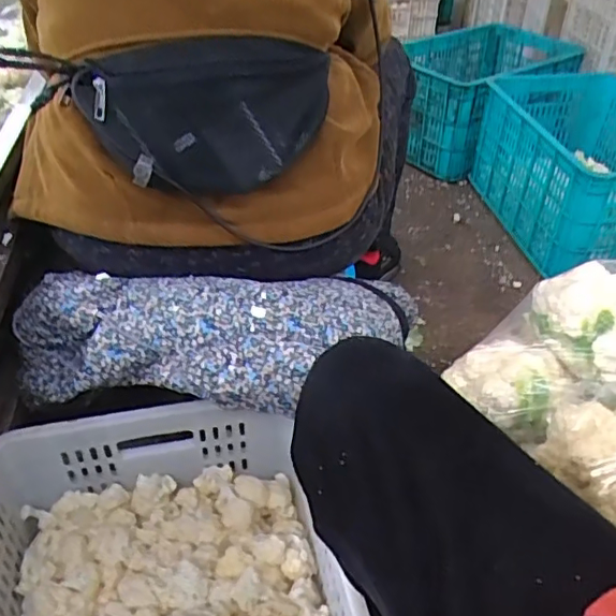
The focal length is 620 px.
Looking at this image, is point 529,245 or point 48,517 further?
point 529,245

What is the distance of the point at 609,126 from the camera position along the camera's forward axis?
156.1 centimetres

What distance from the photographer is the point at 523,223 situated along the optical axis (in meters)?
1.473

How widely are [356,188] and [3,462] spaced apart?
1.646ft

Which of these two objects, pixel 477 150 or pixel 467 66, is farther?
pixel 467 66

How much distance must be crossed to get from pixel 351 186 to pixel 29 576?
0.563m

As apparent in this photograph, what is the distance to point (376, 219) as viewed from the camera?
0.793m

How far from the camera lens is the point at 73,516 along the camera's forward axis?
0.725 m

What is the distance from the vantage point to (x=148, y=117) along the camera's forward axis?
1.990ft

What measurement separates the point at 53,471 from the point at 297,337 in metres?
0.338

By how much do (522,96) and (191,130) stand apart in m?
1.354

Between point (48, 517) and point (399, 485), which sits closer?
point (399, 485)

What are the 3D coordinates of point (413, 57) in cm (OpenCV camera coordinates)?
(38.3, -90.8, 223.3)

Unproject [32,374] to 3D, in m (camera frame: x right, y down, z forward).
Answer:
(-0.322, 0.077, 0.720)

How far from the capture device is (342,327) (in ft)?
2.181

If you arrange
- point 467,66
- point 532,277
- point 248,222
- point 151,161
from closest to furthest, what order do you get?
1. point 151,161
2. point 248,222
3. point 532,277
4. point 467,66

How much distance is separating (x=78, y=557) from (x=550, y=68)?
1.743 m

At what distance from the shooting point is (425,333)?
48.53 inches

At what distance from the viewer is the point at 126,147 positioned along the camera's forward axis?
0.625 metres

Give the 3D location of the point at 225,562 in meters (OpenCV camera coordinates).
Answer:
(-0.090, 0.279, 0.676)

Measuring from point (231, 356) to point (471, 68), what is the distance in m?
2.177

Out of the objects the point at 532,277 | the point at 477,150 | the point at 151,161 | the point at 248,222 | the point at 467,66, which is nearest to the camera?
the point at 151,161

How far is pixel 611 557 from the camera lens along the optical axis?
1.281ft
